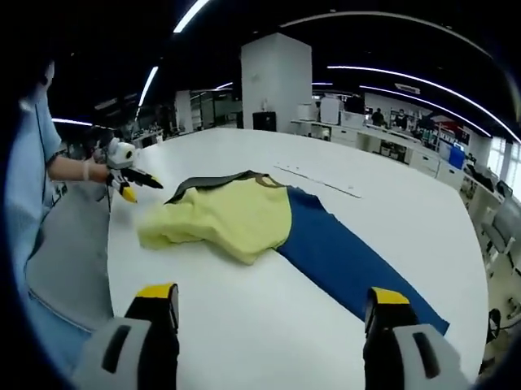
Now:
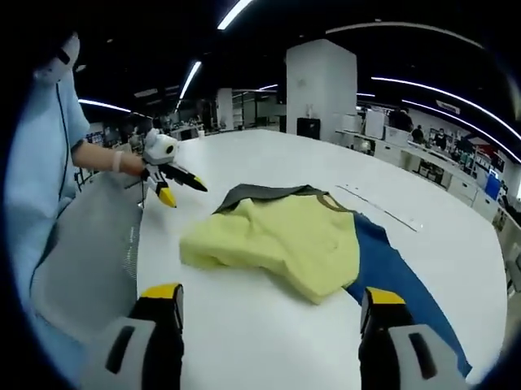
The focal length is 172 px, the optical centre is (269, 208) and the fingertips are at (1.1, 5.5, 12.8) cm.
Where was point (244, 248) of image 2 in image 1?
[189, 228]
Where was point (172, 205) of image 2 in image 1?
[134, 200]
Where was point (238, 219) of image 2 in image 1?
[184, 205]
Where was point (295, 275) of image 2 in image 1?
[231, 244]
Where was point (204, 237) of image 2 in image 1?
[156, 222]
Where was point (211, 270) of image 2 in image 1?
[163, 249]
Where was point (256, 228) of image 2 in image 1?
[199, 211]
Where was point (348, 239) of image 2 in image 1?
[280, 209]
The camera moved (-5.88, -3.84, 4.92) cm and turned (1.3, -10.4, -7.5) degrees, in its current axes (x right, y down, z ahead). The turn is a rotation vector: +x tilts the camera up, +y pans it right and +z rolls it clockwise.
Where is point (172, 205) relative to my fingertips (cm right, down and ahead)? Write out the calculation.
Same point in image 1: (134, 200)
Lens distortion: too large to triangulate
Depth by eye ~ 29.7 cm
Right of the camera ~ -18.8 cm
Down from the camera ~ -0.6 cm
From the fingertips = (right, down, depth) - fingertips = (-18.8, -0.6, 29.7) - (1.1, 5.5, 12.8) = (-19.9, -6.1, 16.9) cm
Is that point where the fingertips would close? no
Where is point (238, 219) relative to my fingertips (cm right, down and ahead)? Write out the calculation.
Same point in image 1: (184, 205)
Lens distortion: too large to triangulate
Depth by eye ~ 31.7 cm
Right of the camera ~ -5.7 cm
Down from the camera ~ 2.2 cm
From the fingertips = (right, down, depth) - fingertips = (-5.7, 2.2, 31.7) - (1.1, 5.5, 12.8) = (-6.8, -3.3, 18.9) cm
Is that point where the fingertips would close? no
